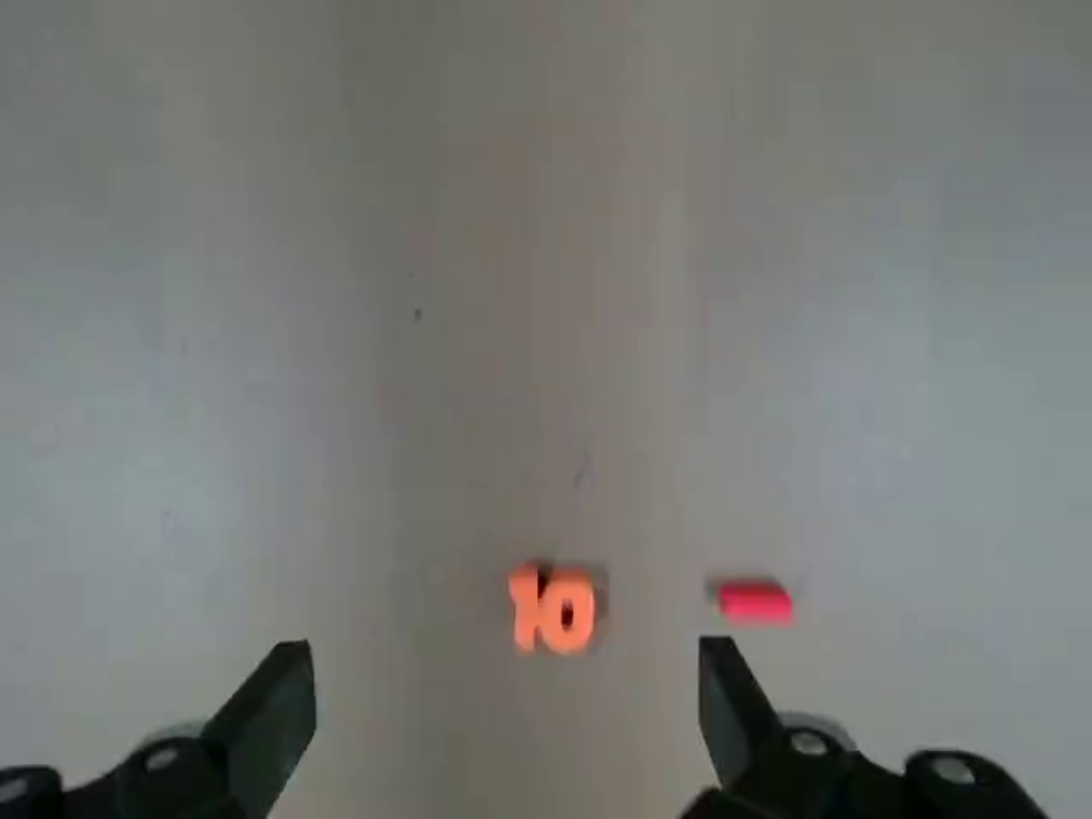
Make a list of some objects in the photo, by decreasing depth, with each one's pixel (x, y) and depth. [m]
- orange number 10: [563, 615], 0.310 m
- red block: [744, 603], 0.305 m

